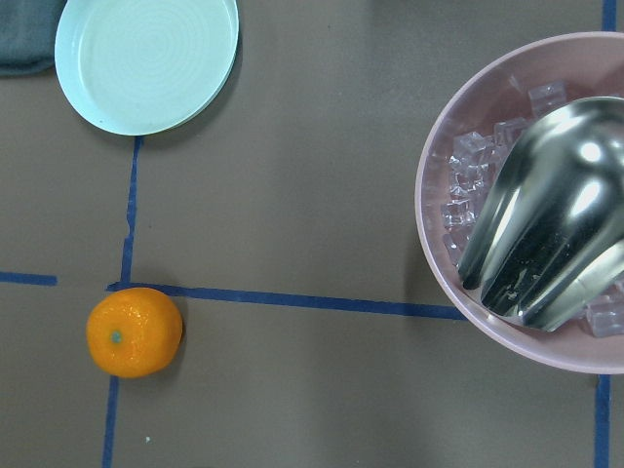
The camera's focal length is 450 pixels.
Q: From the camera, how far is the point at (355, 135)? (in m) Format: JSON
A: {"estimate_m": 0.390}
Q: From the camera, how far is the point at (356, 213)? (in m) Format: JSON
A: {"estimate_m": 0.384}
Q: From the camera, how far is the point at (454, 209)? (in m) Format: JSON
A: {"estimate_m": 0.333}
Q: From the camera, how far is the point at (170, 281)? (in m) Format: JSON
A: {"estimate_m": 0.410}
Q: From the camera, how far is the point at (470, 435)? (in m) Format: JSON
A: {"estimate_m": 0.352}
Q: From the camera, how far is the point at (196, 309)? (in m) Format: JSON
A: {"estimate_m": 0.403}
